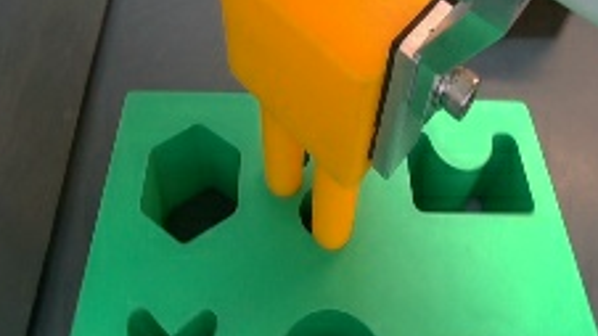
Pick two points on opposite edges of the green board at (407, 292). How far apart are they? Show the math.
Actual size ≈ 22.8 cm
Opposite edges: (83, 292), (583, 292)
Size in the image = 583 - 83 = 500 px
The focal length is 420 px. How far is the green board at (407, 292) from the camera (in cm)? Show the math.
Distance = focal length × actual size / size in the image = 420 × 22.8 / 500 = 19.2 cm
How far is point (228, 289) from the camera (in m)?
0.187
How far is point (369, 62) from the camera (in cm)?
10.8
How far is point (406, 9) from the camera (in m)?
0.116
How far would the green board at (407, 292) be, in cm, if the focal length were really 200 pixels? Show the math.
Distance = focal length × actual size / size in the image = 200 × 22.8 / 500 = 9.1 cm
